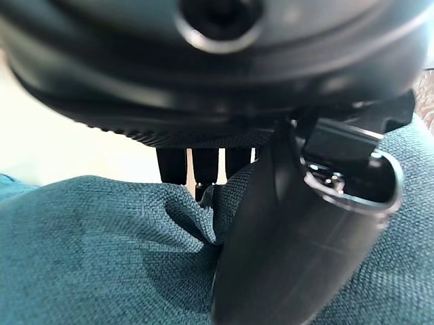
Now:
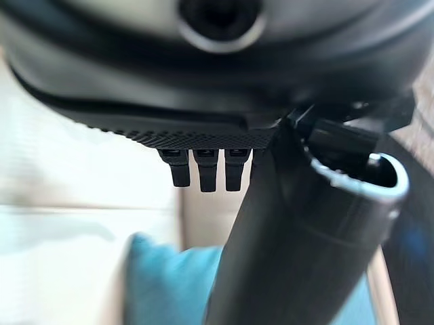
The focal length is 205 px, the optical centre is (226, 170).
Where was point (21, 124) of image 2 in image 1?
hidden
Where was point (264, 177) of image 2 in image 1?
on the gripper
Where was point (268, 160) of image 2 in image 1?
on the gripper
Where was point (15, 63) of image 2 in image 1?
on the gripper
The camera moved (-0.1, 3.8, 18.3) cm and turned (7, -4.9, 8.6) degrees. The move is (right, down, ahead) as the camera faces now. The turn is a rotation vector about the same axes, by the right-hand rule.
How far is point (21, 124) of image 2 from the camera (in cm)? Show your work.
Same point in image 1: hidden, so can't triangulate
Depth by eye ≈ 18.9 cm
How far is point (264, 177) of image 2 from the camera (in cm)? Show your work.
Same point in image 1: it moves with the camera, so can't triangulate
Depth by eye ≈ 6.4 cm
